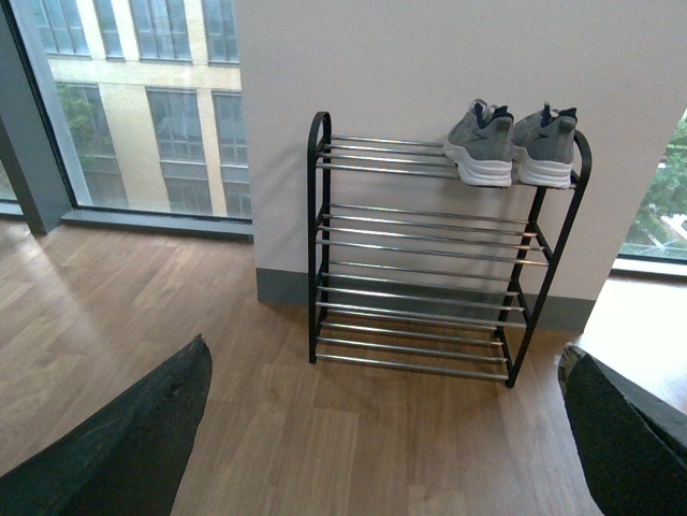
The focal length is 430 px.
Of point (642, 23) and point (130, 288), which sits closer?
point (642, 23)

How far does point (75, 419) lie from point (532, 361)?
95.9cm

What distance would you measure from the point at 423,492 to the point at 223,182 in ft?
3.63

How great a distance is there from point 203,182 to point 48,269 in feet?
1.80

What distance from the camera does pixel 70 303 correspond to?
3.850 ft

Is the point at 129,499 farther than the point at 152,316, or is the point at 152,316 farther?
the point at 152,316

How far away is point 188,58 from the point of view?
123.9 cm

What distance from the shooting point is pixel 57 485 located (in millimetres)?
59

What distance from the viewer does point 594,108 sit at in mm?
784

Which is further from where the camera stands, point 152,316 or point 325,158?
point 152,316

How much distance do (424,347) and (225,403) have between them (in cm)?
45.1

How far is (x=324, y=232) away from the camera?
1008mm

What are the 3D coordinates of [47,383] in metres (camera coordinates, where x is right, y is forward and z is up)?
(-0.646, 0.927, -0.261)

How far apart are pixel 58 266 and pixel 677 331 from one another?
175.8 centimetres

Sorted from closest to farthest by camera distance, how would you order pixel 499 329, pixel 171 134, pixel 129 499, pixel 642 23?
1. pixel 129 499
2. pixel 642 23
3. pixel 499 329
4. pixel 171 134

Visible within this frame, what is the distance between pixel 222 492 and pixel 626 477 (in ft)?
2.50

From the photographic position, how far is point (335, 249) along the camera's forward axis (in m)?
1.06

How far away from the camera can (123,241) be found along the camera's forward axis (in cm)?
147.8

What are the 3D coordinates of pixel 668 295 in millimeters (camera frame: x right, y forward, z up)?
(901, 1175, -86)

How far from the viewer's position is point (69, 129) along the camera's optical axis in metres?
1.41

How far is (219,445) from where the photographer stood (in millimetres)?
782

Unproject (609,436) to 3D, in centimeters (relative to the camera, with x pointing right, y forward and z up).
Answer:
(5.0, 8.0, -3.3)

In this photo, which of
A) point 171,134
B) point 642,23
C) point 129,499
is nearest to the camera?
point 129,499
